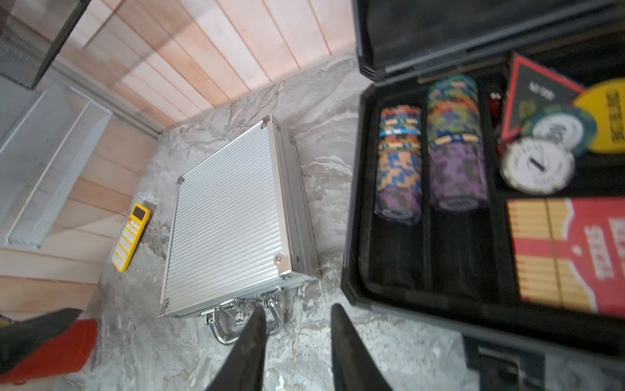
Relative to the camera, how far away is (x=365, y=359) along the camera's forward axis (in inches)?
2.54

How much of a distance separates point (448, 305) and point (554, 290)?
6.2 cm

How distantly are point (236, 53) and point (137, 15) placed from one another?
183 millimetres

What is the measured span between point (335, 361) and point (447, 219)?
170 mm

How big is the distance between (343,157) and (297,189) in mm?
75

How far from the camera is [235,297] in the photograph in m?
0.248

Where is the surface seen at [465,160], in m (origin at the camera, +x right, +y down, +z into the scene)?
(0.132, -0.024, 0.173)

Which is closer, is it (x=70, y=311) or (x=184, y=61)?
(x=70, y=311)

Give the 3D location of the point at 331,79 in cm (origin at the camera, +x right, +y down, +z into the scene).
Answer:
(5.3, -18.0, 37.1)

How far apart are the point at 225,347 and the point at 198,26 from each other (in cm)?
51.2

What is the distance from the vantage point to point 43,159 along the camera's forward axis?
49.1cm

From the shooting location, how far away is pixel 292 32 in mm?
411

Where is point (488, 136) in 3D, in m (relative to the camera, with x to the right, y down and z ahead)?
(0.163, -0.045, 0.188)

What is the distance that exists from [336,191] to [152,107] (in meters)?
0.631

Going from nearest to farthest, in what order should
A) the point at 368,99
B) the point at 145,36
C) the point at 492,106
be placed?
the point at 492,106 → the point at 368,99 → the point at 145,36

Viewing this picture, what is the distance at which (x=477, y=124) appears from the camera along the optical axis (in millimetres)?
186

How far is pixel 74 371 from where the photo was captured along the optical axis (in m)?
0.465

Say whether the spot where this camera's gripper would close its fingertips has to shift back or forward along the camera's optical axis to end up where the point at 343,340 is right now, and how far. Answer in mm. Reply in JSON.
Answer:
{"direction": "back", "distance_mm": 23}

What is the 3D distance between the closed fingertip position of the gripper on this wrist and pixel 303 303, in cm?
17.2

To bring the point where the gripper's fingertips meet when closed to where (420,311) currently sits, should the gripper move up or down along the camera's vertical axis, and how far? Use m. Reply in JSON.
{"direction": "down", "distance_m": 0.030}

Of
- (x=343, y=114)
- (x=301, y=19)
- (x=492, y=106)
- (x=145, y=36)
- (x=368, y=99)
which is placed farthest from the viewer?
(x=145, y=36)

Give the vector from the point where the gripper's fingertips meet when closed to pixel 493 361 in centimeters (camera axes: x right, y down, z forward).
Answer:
(12.1, 4.8, 4.3)

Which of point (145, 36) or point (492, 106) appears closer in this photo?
point (492, 106)

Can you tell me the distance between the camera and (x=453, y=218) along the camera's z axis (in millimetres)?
195

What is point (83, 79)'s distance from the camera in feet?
1.803

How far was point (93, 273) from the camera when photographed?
0.583 meters
